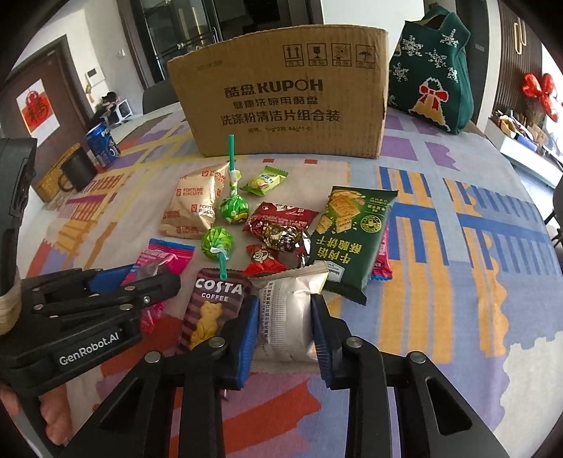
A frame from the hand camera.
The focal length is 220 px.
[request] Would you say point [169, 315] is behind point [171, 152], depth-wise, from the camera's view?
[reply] no
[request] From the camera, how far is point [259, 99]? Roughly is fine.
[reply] about 19 centimetres
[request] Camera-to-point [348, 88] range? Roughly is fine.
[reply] about 16 centimetres
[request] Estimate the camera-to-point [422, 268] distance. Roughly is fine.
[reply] about 14 centimetres
